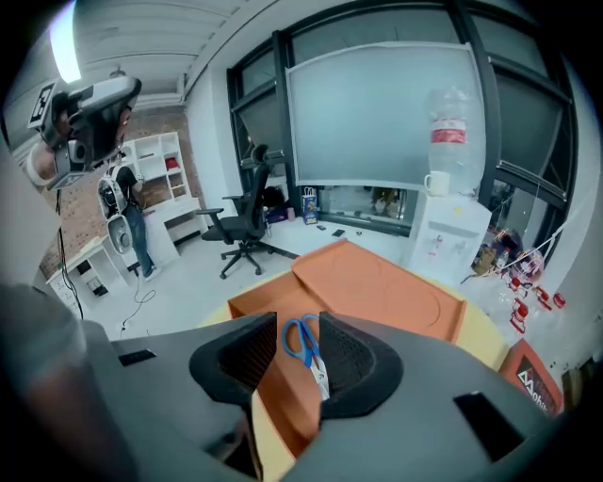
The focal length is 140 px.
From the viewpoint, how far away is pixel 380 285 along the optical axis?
194 mm

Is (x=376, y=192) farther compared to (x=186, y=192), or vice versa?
(x=186, y=192)

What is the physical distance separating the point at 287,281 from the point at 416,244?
61.7 centimetres

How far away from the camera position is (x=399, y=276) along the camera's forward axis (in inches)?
7.84

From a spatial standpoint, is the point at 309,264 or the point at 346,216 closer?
the point at 309,264

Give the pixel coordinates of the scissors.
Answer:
(309, 353)

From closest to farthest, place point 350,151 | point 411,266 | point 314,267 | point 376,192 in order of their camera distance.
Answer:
point 314,267 → point 411,266 → point 350,151 → point 376,192

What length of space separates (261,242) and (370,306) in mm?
1720

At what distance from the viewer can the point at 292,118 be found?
114.3cm

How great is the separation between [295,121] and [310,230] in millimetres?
1102

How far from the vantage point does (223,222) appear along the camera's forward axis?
1.402 m

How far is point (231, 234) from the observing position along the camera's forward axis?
48.44 inches

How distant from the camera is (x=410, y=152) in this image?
31.27 inches

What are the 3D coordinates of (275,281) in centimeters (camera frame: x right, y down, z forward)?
(-4.0, 6.7, 24.2)

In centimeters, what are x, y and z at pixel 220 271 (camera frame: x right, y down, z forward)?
(-90.3, 33.7, 150.9)

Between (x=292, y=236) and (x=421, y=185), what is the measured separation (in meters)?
1.190

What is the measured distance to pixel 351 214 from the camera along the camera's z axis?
1447 millimetres

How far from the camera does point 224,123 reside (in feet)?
4.693
